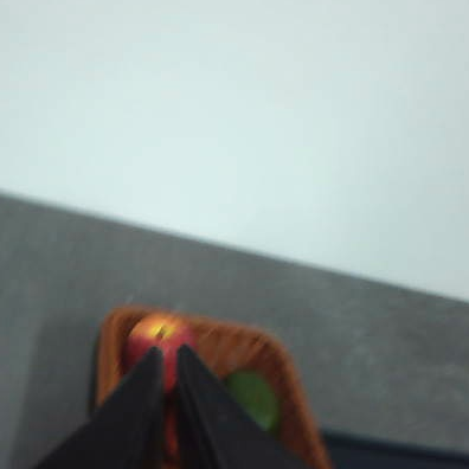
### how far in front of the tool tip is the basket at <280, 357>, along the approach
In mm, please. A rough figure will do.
361 mm.

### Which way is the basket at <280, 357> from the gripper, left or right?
Right.

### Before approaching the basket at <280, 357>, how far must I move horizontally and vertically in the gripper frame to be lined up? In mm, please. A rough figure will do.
Right: 110 mm, then down: 238 mm.

